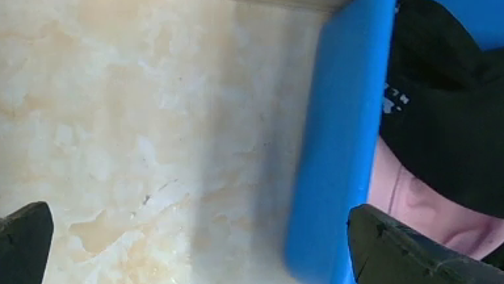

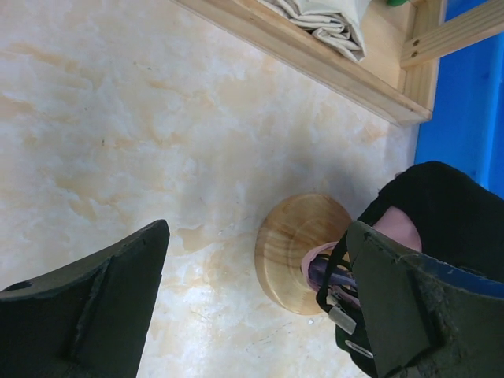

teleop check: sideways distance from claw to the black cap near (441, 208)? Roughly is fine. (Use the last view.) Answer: 13 cm right, approximately.
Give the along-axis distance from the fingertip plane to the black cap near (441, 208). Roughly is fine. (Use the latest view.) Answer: Approximately 5 cm.
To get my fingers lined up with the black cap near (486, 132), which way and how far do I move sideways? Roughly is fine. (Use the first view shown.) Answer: I'd say 22 cm right.
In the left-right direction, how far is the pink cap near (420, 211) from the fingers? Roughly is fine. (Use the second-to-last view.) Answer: It's 21 cm right.
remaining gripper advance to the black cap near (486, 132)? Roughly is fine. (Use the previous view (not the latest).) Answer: I'd say 19 cm.
